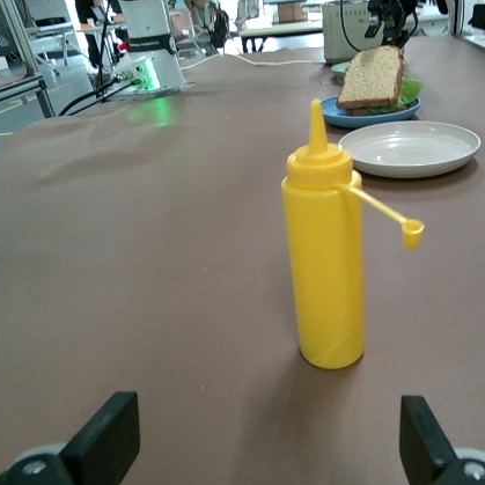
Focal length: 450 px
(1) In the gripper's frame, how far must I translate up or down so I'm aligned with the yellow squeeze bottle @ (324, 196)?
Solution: It's 0.075 m up in the gripper's frame.
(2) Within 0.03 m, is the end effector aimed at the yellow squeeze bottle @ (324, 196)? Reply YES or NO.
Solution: NO
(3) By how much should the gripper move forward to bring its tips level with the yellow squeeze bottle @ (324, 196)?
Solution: 0.098 m in the pointing direction.
